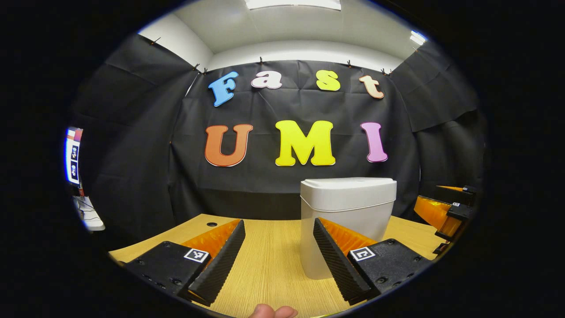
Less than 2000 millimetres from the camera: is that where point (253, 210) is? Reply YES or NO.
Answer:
YES
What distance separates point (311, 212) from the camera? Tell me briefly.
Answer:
It's about 227 millimetres away.
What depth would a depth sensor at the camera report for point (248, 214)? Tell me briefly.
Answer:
Roughly 707 millimetres.
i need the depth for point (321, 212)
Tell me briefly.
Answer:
Its depth is about 203 millimetres.
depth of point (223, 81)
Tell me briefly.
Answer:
Depth: 810 millimetres.
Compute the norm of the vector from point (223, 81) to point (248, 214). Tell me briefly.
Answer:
roughly 1033 millimetres
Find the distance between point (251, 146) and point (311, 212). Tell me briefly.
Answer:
Straight line: 606 millimetres.
